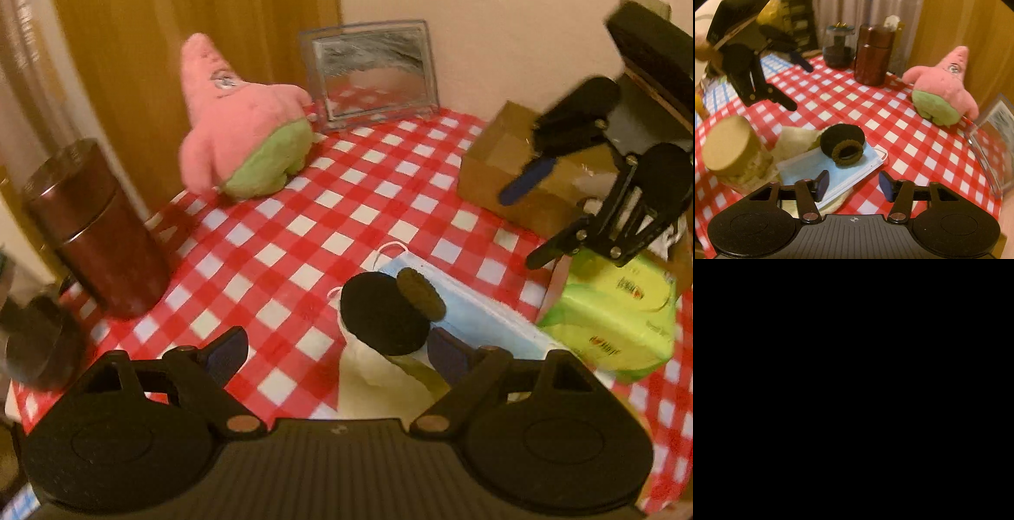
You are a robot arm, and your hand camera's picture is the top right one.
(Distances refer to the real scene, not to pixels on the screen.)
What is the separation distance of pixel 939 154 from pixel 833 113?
0.277 meters

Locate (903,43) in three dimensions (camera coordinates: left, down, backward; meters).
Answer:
(-0.435, -0.829, -1.066)

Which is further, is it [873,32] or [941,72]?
[873,32]

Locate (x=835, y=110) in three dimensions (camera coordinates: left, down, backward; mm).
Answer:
(47, -72, -376)

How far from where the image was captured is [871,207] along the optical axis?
229mm

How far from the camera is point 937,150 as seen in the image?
31.4 centimetres

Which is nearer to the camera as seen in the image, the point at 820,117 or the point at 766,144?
the point at 766,144

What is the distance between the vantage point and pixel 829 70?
1.639 feet

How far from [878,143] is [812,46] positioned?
2.233m

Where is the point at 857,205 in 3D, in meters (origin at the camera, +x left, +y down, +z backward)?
(-0.005, 0.111, -0.231)

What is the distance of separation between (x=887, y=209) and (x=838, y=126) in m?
0.174

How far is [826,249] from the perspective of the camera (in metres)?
0.039

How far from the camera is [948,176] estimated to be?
27.2 cm

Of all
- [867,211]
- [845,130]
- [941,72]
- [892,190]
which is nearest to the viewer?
[892,190]

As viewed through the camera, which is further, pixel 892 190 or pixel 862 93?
pixel 862 93

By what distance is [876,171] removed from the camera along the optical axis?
0.896 ft

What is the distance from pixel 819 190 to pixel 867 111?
0.308 m

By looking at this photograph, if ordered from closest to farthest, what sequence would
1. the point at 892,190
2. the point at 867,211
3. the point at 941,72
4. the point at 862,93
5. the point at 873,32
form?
the point at 892,190, the point at 867,211, the point at 941,72, the point at 873,32, the point at 862,93

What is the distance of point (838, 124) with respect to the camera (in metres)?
0.284

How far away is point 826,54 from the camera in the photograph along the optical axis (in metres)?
0.483

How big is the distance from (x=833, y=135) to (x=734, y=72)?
0.629 ft

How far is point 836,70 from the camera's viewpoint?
505mm

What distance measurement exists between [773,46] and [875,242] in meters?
0.255
